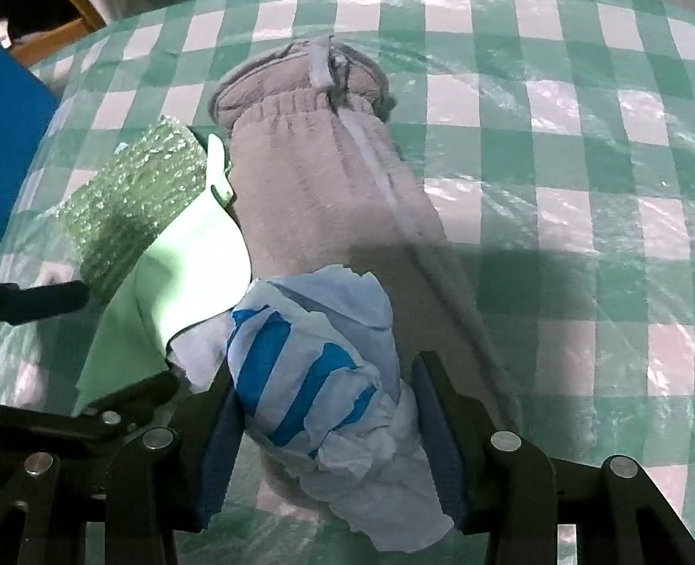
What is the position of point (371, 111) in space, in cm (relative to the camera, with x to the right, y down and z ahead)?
(1.2, -8.0, 18.3)

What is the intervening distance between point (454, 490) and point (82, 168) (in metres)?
0.29

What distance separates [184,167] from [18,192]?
18.7 cm

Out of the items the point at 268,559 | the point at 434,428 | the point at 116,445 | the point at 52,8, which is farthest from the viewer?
the point at 52,8

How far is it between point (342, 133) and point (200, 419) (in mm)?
133

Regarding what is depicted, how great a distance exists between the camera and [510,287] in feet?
0.61

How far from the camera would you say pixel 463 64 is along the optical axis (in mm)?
214

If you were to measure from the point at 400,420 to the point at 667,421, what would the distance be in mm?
149

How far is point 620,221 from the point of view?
0.586ft

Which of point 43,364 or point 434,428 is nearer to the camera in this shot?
point 434,428

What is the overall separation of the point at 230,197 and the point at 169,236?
3.2 centimetres

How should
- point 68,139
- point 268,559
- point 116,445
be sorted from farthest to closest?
point 68,139 → point 268,559 → point 116,445

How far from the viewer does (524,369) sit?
17.2 cm

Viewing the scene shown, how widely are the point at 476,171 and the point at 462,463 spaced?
16.6 centimetres

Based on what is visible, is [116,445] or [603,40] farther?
[603,40]

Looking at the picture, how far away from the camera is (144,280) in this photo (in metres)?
0.17

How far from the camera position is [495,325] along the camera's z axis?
7.13 inches

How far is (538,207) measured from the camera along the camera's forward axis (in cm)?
19.2

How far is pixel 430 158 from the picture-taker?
0.688ft

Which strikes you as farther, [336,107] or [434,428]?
[336,107]

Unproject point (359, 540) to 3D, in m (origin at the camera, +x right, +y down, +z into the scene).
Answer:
(0.006, 0.110, 0.151)

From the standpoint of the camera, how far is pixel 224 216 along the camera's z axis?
159 mm

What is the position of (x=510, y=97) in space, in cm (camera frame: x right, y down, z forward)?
(9.4, -10.4, 20.6)
